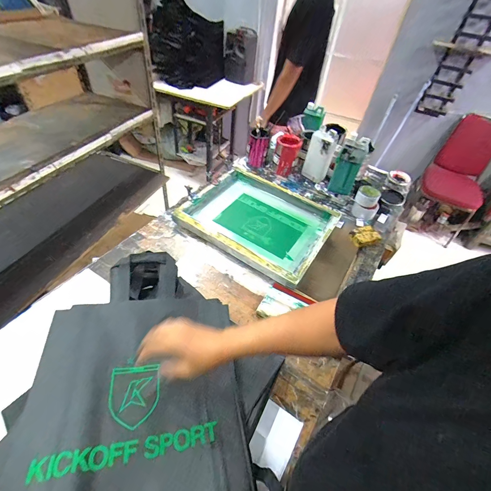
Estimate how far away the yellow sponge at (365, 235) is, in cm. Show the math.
Endpoints: (351, 240), (379, 233)
Real size ~ 10.6 cm
Size in pixels = sqrt((379 - 351)**2 + (240 - 233)**2) = 29 px
Focal length ~ 260 px
Depth = focal length * real size / size in pixels = 260 * 10.6 / 29 = 95.0 cm
